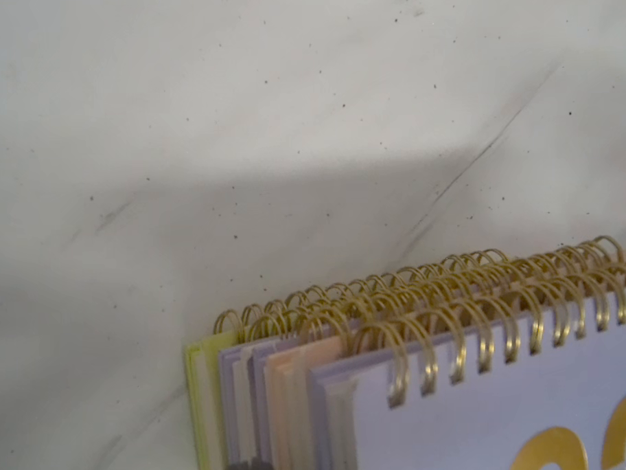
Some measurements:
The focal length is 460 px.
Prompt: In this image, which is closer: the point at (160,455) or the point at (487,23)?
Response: point at (160,455)

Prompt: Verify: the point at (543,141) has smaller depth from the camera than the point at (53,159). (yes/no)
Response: no

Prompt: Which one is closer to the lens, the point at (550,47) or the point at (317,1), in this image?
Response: point at (317,1)

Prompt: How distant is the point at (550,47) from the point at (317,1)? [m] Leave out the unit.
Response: 0.156

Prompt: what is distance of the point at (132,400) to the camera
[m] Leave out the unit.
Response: 0.126

